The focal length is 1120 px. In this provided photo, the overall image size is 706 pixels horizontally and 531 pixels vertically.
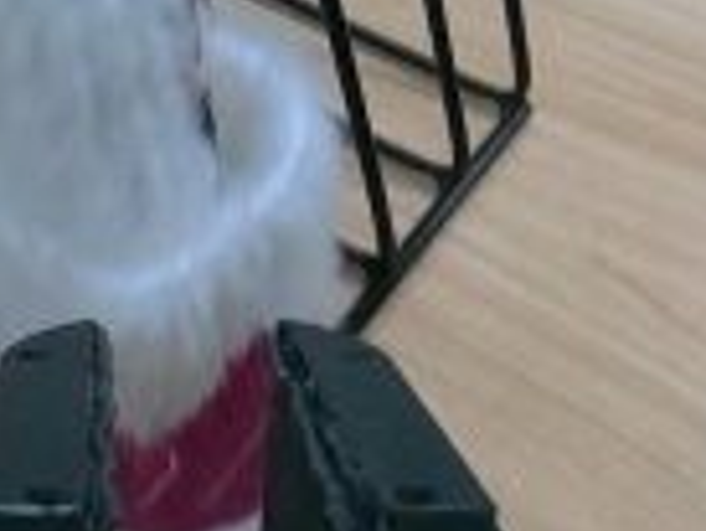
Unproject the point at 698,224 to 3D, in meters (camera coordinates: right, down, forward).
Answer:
(0.070, -0.008, 0.258)

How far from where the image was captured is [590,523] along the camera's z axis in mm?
205

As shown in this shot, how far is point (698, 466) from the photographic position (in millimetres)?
217

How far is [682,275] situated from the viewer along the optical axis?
247 millimetres

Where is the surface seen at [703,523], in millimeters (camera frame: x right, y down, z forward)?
(59, 45, 210)

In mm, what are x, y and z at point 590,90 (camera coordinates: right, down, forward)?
(52, -40, 281)

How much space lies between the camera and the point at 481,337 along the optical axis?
0.742ft

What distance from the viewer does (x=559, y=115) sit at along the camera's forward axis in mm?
273

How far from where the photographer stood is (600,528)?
0.205 meters

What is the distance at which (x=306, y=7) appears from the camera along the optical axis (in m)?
0.279

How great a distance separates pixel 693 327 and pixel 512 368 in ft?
0.130

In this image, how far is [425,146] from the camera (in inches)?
10.10

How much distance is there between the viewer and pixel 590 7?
0.303m
